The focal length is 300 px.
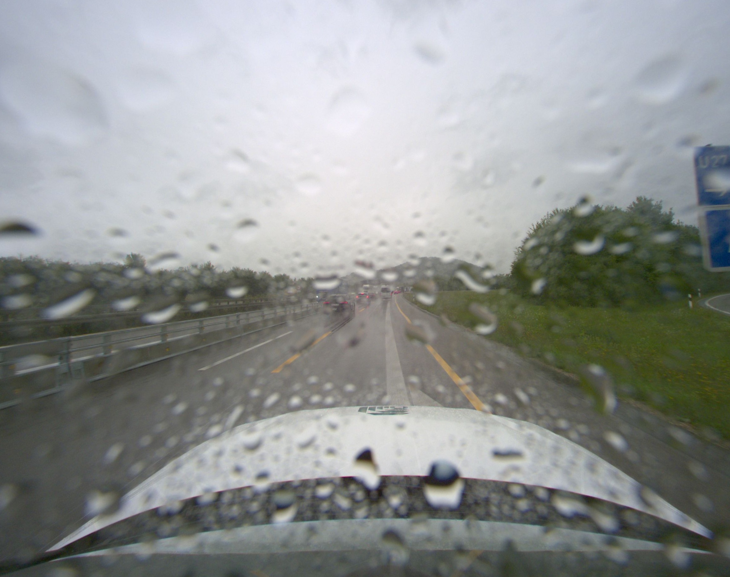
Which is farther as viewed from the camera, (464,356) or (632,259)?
(464,356)

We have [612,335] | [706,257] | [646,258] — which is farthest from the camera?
[612,335]

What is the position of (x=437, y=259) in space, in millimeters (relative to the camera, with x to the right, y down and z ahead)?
(11345, -4361, 46552)

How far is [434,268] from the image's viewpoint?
47.0 metres

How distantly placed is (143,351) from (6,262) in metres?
42.8

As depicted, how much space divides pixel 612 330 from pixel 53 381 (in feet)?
47.6

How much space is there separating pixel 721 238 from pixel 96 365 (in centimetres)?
1052

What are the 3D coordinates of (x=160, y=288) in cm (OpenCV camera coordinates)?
(-3367, -4, 5210)

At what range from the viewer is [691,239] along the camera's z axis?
178 inches

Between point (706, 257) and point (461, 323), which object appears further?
point (461, 323)

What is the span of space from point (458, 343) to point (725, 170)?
5.94m

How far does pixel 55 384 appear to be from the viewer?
507 centimetres

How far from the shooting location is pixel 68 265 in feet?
139

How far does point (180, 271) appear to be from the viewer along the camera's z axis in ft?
199

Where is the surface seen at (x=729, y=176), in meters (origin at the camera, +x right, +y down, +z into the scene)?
(5.42, -1.64, 4.26)

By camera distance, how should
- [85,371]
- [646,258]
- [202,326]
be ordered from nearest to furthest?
[646,258] < [85,371] < [202,326]

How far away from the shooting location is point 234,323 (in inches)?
422

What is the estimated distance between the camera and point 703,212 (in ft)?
13.9

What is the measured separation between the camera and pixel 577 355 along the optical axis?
6391mm

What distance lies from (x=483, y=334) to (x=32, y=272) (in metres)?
47.7

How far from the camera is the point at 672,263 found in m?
4.57

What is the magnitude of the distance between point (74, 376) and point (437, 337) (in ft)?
28.2

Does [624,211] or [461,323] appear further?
[461,323]
